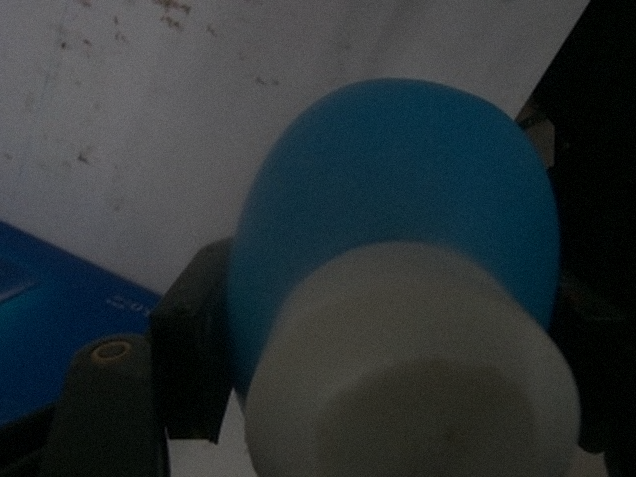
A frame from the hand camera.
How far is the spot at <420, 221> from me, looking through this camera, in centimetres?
7.1
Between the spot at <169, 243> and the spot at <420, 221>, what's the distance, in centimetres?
29.3
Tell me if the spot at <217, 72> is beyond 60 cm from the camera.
No.
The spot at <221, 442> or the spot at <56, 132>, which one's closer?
spot at <56, 132>
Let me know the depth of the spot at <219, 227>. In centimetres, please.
32.6
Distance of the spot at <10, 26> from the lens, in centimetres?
29.4
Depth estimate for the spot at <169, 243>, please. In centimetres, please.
33.3
